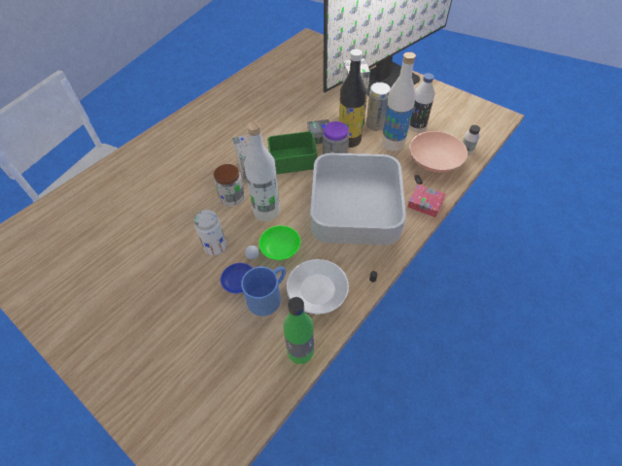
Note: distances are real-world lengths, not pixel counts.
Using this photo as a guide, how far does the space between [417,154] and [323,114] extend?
362 millimetres

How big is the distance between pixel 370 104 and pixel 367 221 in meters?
0.40

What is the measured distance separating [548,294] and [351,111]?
145.0cm

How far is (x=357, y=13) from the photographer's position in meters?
1.21

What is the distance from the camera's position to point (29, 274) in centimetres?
106.7

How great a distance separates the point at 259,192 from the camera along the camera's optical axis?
1.06 m

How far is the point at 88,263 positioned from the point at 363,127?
0.92 metres

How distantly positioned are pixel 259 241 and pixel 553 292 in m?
1.62

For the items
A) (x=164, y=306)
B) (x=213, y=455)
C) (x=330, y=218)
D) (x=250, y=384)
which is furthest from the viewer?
(x=330, y=218)

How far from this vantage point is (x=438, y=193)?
3.845 feet

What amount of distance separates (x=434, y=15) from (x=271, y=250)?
1057 millimetres

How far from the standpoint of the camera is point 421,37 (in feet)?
4.94

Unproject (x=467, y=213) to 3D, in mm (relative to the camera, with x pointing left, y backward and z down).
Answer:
(-871, -2312, -111)

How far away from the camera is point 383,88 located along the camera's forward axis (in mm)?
1274

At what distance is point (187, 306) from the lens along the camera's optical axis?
3.302ft

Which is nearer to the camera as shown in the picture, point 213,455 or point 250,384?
point 213,455

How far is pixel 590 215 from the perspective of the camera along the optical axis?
229.1 cm

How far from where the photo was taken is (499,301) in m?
1.99

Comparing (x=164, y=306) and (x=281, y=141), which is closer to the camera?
(x=164, y=306)

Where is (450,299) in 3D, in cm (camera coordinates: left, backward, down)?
(-66.9, -199.9, 31.9)

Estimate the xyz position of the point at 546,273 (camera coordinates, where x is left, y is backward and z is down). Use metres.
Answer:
(-1.174, -2.076, 0.201)

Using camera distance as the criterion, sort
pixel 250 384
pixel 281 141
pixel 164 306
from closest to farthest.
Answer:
1. pixel 250 384
2. pixel 164 306
3. pixel 281 141

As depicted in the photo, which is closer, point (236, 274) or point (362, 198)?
point (236, 274)
